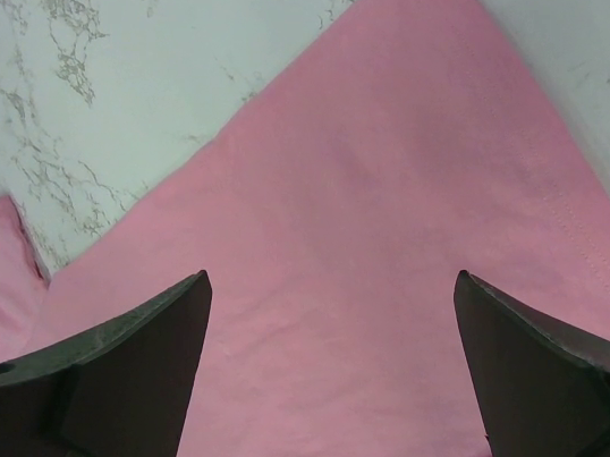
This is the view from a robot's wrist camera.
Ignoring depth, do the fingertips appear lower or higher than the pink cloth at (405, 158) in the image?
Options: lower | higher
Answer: lower
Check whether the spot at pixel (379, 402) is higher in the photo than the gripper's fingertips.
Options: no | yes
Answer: no
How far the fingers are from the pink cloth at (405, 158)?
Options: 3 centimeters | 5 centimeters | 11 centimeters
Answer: 11 centimeters
